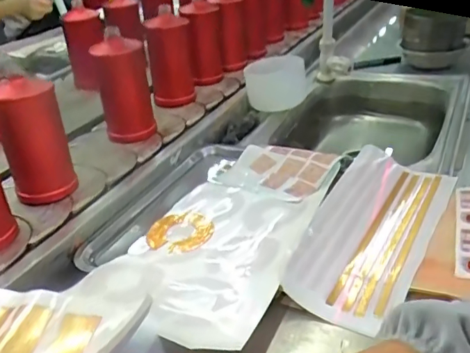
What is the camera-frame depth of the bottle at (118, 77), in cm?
87.0
